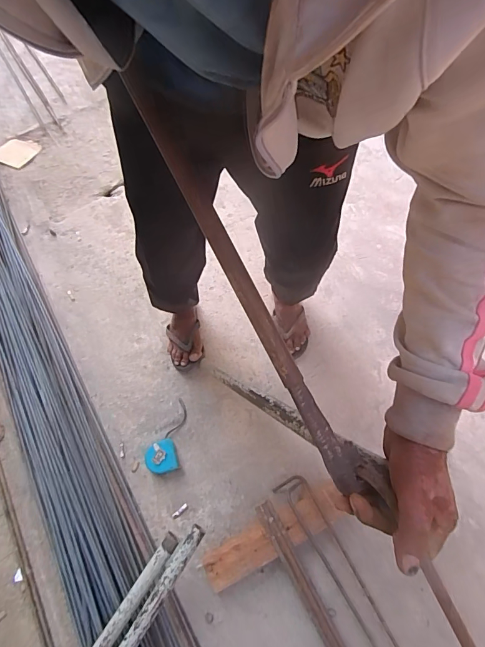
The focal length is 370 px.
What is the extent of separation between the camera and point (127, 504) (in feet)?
2.85

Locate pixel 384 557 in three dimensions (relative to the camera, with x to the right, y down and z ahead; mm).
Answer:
(311, 511, 826)

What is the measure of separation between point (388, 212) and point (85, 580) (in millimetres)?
1339

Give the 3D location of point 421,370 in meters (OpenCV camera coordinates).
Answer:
(0.162, 0.043, 0.344)

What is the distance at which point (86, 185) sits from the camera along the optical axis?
1420mm

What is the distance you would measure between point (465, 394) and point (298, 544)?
649 mm

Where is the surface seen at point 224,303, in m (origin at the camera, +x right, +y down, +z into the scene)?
(-0.056, -0.062, 1.151)

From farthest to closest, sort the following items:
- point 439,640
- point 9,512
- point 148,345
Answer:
1. point 148,345
2. point 9,512
3. point 439,640

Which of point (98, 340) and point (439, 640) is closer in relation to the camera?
point (439, 640)

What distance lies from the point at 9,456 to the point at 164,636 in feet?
1.80

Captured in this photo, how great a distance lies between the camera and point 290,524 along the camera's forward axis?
0.83 metres

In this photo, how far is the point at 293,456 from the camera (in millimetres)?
926

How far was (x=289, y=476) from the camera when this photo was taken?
90.5 centimetres

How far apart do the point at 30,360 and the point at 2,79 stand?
4.914 feet

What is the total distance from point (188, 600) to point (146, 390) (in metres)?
0.49

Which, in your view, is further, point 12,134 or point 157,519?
point 12,134

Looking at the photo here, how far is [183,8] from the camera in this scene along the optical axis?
0.23 m

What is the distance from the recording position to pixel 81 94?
1637 millimetres

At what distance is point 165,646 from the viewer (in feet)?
2.41

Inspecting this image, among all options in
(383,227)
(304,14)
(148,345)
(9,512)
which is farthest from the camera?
(383,227)

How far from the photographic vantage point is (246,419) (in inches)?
38.90

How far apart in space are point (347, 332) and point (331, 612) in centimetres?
67.0

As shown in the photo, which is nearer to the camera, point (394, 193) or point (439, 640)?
point (439, 640)
